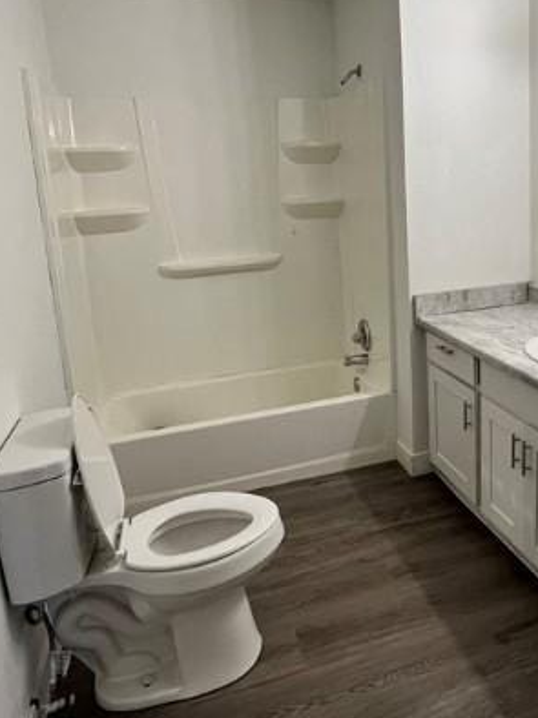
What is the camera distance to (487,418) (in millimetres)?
2066

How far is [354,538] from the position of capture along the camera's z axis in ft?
7.87

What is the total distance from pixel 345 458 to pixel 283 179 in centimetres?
158

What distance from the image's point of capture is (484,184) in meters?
2.40

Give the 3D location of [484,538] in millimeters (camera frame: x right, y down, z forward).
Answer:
(875, 701, 2273)

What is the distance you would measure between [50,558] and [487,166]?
2178 mm

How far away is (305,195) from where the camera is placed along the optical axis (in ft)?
10.6

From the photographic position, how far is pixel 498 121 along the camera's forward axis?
2.33 m

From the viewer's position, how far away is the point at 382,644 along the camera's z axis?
1.88 m

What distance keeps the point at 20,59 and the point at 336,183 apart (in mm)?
1677

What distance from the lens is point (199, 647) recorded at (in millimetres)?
1856

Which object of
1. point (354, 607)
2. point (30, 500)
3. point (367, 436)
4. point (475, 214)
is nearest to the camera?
point (30, 500)

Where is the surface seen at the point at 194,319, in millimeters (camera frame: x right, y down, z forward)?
(-389, -252, 3348)

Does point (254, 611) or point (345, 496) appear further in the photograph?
point (345, 496)

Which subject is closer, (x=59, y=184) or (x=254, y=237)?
(x=59, y=184)

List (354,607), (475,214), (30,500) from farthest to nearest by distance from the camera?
(475,214)
(354,607)
(30,500)

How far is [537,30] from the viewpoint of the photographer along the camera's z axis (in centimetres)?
220

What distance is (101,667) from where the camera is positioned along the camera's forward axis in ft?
6.20

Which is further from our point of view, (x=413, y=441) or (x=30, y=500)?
(x=413, y=441)

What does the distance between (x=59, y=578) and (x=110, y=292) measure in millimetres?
1867

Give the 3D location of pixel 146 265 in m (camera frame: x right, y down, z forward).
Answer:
(-0.63, -0.54, 3.22)

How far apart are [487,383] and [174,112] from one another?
85.1 inches

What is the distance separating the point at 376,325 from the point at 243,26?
177 centimetres
